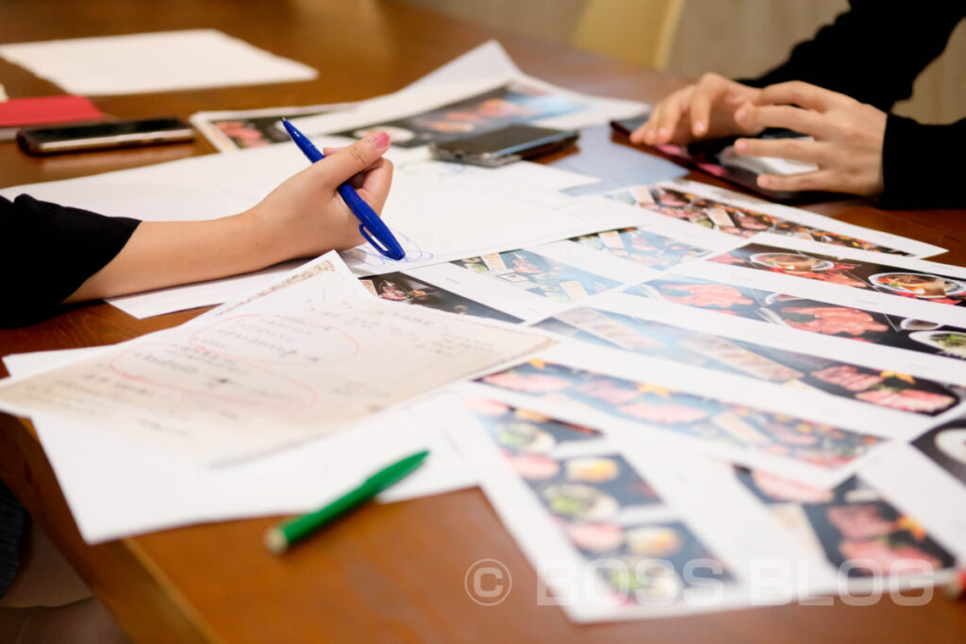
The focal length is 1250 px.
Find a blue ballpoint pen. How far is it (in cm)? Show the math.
Pixel: (354, 203)
Opposite edges: (283, 119), (400, 258)
Apparent size = √((400 - 283)² + (258 - 119)²) = 182 px
Physical size ≈ 14.4 cm
Depth = focal length × physical size / apparent size = 1250 × 14.4 / 182 = 98.9 cm
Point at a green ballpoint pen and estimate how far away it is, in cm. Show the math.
Pixel: (340, 504)
Opposite edges: (267, 547), (427, 454)
Apparent size = √((427 - 267)² + (547 - 454)²) = 185 px
Physical size ≈ 10.3 cm
Depth = focal length × physical size / apparent size = 1250 × 10.3 / 185 = 69.6 cm
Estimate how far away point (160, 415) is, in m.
0.758
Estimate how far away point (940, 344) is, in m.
0.869
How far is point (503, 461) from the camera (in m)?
0.733
